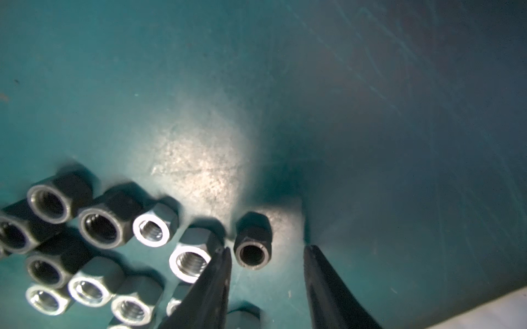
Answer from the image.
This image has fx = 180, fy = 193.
Input: the small silver nut seen at (x=154, y=226), width
Give it in m. Leave out the unit.
Output: 0.022
Input: Estimate how far from the lens the small silver nut seen at (x=154, y=226) is. Give it in m. Leave out the unit.
Output: 0.100
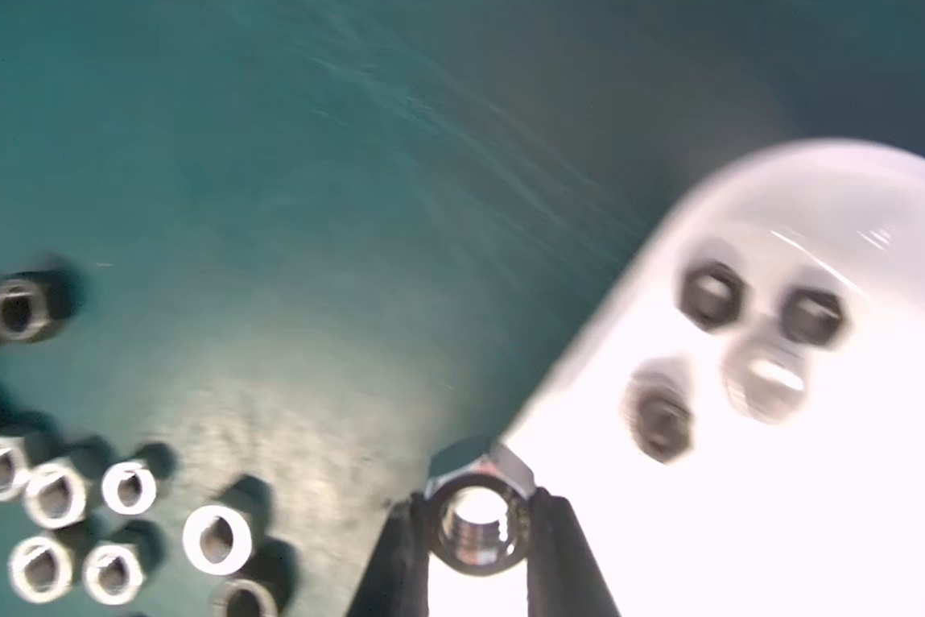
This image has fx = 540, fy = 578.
Input: the black nut seen at (x=712, y=294), width
Give it in m. Leave out the unit.
Output: 0.021
Input: Estimate how far from the lens the black nut seen at (x=712, y=294) is. Give it in m. Leave out the unit.
Output: 0.188
